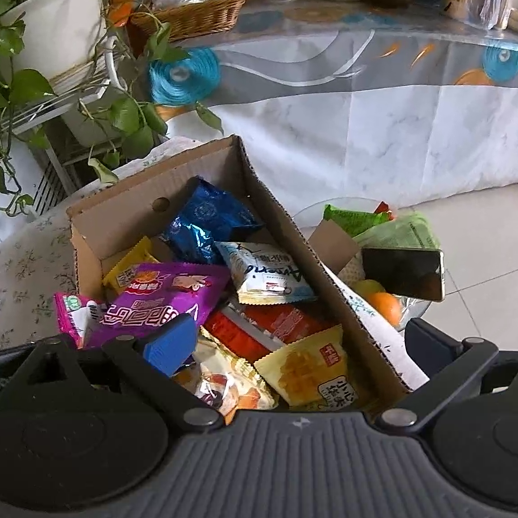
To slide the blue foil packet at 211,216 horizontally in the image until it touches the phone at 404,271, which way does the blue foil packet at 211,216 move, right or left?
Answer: right
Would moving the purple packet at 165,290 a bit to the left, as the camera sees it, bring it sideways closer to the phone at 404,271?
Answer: no
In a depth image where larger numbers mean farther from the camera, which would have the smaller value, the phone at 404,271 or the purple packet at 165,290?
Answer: the purple packet
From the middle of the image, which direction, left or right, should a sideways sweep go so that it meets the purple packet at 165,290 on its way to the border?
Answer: left
